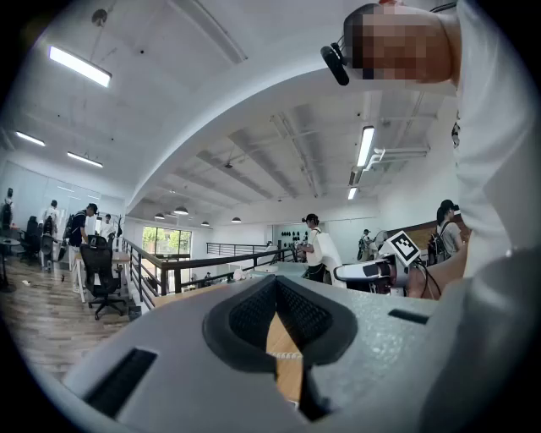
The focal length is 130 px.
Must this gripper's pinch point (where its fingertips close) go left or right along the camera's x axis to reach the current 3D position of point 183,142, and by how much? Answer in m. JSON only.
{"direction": "left", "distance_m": 0.896}

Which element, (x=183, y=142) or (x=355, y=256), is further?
(x=355, y=256)

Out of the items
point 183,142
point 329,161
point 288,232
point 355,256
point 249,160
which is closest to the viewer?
point 183,142

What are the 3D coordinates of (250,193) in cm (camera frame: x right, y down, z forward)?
(-114.1, -108.1, 644.4)

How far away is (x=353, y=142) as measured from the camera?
250.8 centimetres

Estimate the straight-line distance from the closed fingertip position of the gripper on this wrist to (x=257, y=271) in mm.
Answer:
1971

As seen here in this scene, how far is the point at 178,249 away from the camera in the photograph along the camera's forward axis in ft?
20.68

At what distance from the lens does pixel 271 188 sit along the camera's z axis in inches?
238.07

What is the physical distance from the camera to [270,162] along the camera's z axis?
390.2cm

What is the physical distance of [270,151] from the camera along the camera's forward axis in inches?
131.33

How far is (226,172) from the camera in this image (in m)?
4.39

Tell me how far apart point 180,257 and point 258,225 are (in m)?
4.98

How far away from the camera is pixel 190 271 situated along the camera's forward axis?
22.786ft

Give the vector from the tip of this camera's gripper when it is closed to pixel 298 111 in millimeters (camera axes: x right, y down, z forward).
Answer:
(471, -1965, 1858)

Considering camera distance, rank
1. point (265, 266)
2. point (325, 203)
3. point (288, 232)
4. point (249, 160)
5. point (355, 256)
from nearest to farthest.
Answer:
point (265, 266) → point (249, 160) → point (355, 256) → point (325, 203) → point (288, 232)

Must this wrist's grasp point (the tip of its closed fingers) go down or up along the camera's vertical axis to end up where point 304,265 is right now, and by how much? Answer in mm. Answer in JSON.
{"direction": "down", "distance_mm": 948}

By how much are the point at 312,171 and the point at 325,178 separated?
35.03 inches

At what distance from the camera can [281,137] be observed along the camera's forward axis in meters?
2.51

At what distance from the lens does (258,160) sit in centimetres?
359.8

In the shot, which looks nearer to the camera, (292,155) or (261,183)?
(292,155)

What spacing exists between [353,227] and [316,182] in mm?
2739

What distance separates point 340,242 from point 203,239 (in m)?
7.51

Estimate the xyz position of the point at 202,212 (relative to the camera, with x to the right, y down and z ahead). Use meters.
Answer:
(-4.338, -0.095, 7.293)

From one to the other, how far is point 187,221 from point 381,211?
9735 mm

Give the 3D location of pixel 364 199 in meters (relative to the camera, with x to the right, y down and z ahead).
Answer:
(4.210, -0.692, 5.114)

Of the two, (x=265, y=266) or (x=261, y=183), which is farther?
(x=261, y=183)

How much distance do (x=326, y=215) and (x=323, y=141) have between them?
3.93 meters
